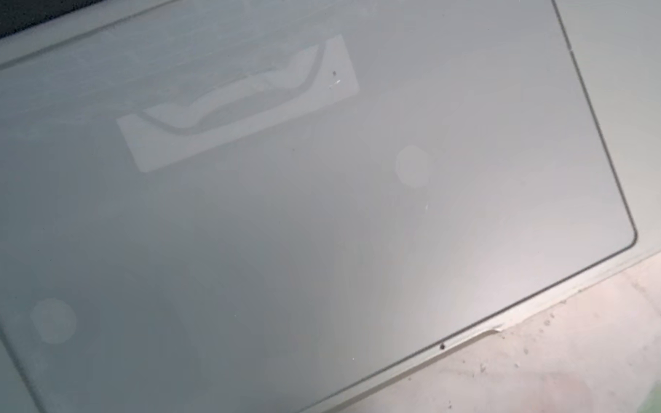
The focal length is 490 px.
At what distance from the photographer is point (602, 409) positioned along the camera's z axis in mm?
111

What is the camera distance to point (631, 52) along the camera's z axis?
0.373 feet

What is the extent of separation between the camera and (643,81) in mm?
113

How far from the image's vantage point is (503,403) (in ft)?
0.374

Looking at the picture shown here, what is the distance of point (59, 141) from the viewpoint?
124 millimetres

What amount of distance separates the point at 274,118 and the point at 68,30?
0.042 meters

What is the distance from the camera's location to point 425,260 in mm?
115

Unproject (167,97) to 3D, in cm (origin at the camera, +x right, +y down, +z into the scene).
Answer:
(-3.3, -2.1, 12.3)

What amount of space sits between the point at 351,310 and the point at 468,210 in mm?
36

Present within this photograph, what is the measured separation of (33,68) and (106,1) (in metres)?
0.020

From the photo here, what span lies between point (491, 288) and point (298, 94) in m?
0.061

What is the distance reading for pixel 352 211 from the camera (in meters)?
0.118

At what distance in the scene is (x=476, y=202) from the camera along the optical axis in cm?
11.5

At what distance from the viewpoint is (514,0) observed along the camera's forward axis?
117 mm

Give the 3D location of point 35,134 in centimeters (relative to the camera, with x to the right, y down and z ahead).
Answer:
(-5.8, -1.2, 12.5)

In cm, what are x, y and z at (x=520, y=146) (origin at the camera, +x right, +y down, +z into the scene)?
(4.6, -1.4, 11.4)
